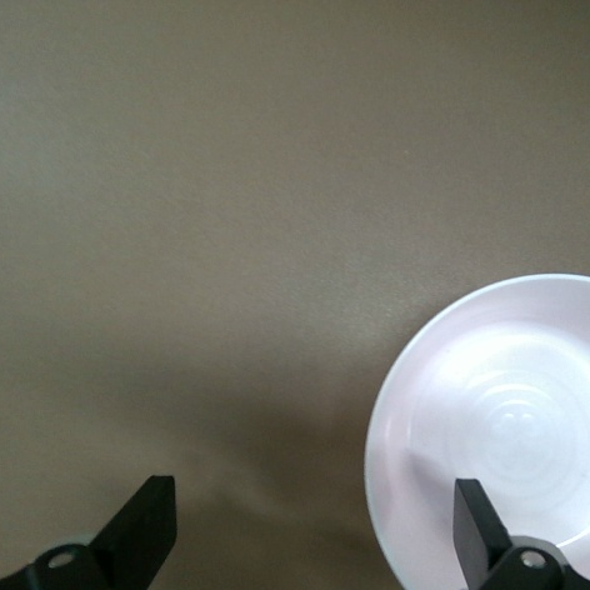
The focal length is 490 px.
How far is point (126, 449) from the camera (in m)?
0.202
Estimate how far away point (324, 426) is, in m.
0.200
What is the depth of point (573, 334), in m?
0.192
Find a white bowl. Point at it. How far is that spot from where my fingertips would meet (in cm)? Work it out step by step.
Where the fingertips would meet: at (316, 488), depth ≈ 16.4 cm
White bowl: at (560, 390), depth ≈ 19.5 cm
Forward = object depth - fingertip depth = 19.5 - 16.4 = 3.1 cm
Right of the fingertips ≈ 9.7 cm
Down from the fingertips ≈ -2.8 cm
Distance = √(forward² + right² + down²) = √(3.1² + 9.7² + (-2.8)²) = 10.6 cm
